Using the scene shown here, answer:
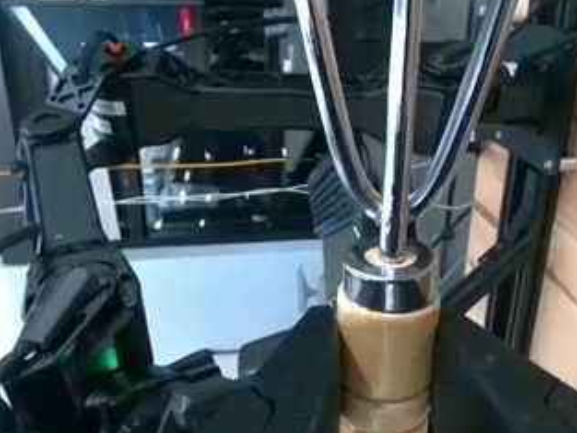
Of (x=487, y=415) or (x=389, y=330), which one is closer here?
(x=487, y=415)

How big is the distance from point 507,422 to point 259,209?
345.0 centimetres

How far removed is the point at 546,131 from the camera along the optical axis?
0.529 m

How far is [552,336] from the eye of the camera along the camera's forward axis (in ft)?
1.854

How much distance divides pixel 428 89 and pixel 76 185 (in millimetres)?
279

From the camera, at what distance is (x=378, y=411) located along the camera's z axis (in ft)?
0.306

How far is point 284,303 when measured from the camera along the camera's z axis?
3.518 m

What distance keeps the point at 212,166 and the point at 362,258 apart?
10.603ft

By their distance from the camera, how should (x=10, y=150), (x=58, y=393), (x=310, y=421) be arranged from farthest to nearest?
(x=10, y=150)
(x=58, y=393)
(x=310, y=421)

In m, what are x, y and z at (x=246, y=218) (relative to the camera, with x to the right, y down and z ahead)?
(-0.239, 0.012, 3.524)

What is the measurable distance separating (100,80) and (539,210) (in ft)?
1.327

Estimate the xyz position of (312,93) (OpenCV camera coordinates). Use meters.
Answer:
(0.021, -0.102, 0.493)

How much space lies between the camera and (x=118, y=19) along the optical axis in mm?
1063

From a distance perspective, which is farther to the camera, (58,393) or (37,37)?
(37,37)

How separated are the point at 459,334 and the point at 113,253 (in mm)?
266

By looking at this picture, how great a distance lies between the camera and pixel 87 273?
0.991 ft

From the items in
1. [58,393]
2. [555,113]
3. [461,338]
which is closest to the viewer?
[461,338]

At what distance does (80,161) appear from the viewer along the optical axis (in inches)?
15.62

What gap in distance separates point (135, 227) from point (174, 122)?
3.107 meters

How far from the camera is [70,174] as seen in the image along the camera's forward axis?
38.5 cm

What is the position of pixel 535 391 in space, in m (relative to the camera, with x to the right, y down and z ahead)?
(0.030, 0.021, 0.069)

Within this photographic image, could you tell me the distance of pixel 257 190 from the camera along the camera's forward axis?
3341 millimetres

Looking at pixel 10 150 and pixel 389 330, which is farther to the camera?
pixel 10 150
